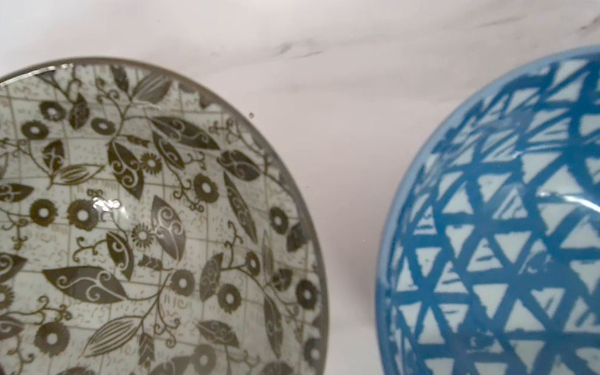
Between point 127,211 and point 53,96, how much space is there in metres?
0.044

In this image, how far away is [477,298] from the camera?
0.153 metres

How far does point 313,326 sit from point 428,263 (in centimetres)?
6.2

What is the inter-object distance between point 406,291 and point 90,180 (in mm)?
108

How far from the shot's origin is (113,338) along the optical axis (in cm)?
12.6

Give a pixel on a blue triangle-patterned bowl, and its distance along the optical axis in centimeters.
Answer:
(596,300), 15.6 centimeters

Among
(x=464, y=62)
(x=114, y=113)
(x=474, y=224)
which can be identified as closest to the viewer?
(x=114, y=113)

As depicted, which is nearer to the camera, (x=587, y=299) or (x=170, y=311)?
(x=170, y=311)

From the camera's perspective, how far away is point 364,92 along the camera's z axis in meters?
0.167

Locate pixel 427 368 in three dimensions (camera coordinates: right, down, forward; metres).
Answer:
(0.037, 0.053, 0.138)

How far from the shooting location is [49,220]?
4.68 inches

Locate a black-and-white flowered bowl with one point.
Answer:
[85,251]

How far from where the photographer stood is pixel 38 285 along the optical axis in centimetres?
11.8

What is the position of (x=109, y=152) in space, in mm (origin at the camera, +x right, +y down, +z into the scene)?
(-60, -11, 118)

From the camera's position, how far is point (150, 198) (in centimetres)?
12.9

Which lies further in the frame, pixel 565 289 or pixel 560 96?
pixel 565 289

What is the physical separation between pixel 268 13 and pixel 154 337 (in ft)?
0.407

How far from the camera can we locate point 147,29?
0.517 ft

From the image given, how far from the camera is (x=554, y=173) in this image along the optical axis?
152 millimetres
